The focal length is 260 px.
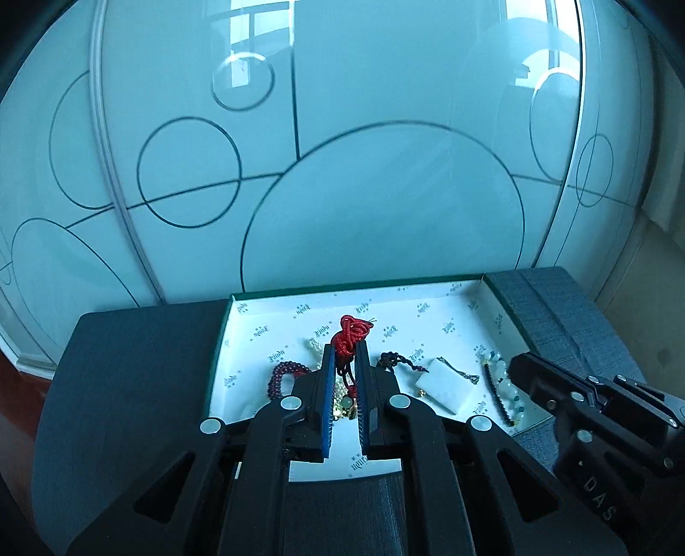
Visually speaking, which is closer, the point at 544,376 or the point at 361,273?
the point at 544,376

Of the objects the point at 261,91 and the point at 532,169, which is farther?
the point at 532,169

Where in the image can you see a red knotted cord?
(352, 332)

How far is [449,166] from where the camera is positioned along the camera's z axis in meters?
0.304

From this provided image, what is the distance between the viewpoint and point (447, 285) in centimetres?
32.6

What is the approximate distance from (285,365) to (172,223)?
24.6cm

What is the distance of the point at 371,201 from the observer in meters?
0.325

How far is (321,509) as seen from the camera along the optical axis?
152mm

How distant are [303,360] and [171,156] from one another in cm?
29.0

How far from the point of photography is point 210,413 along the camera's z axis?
0.190 m

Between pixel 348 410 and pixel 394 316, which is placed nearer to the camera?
pixel 348 410

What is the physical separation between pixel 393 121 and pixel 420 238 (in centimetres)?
17.6

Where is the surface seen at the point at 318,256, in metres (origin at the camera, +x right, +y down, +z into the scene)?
(-0.038, -0.042, 0.367)

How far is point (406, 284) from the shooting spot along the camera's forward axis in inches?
12.52

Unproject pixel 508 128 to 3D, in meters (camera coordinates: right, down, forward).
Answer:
(0.231, -0.225, 0.269)

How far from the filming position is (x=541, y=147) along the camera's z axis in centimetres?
28.8

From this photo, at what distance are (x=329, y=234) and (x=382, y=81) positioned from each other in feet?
0.689

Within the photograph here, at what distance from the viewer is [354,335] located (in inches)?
4.84
